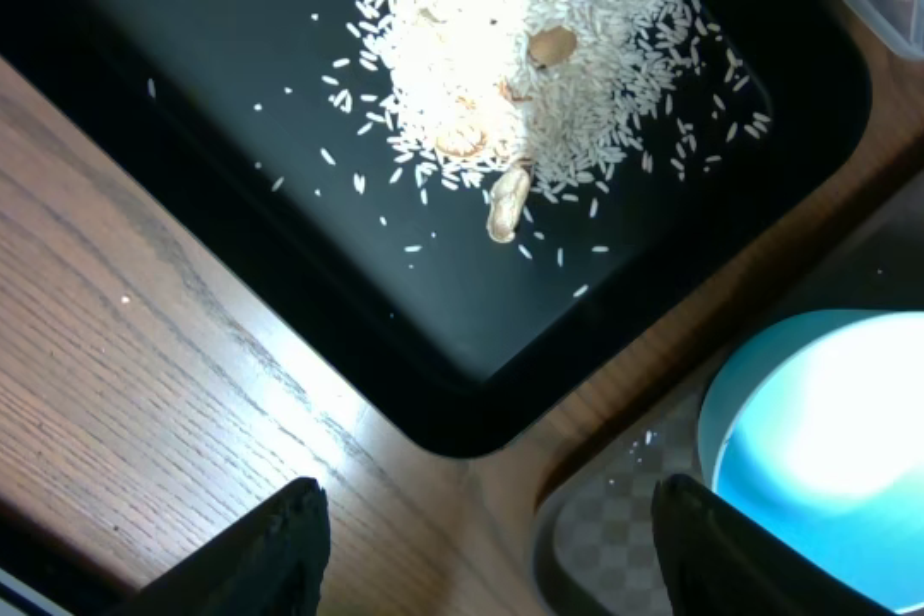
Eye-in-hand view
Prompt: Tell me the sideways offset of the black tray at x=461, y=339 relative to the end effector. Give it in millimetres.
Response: 10 mm left or so.

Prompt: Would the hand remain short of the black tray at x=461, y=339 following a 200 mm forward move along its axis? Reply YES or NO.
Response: NO

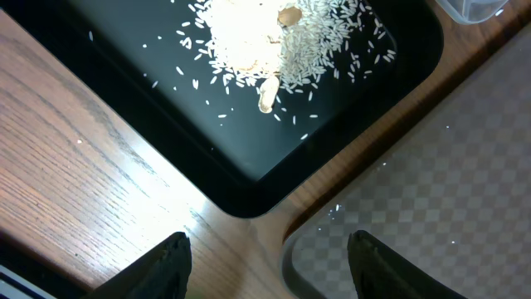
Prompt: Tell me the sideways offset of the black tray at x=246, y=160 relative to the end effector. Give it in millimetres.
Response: 17 mm left or so.

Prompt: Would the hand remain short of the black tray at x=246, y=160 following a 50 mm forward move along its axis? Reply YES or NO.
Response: YES

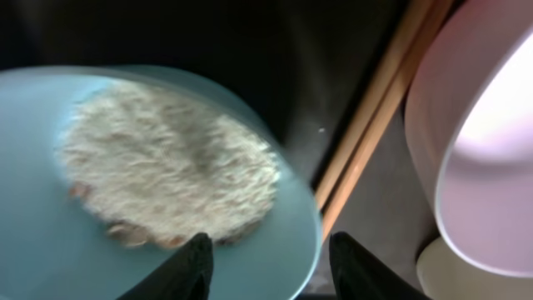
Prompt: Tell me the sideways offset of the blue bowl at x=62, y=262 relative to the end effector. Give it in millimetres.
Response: 85 mm left or so.

